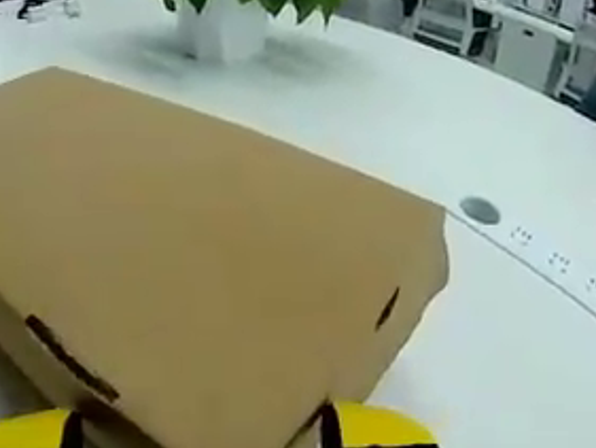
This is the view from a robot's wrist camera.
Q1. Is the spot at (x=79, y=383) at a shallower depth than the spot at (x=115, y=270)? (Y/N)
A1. Y

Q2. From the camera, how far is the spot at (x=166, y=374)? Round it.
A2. 10 cm

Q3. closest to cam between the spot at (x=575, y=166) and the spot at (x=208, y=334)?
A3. the spot at (x=208, y=334)

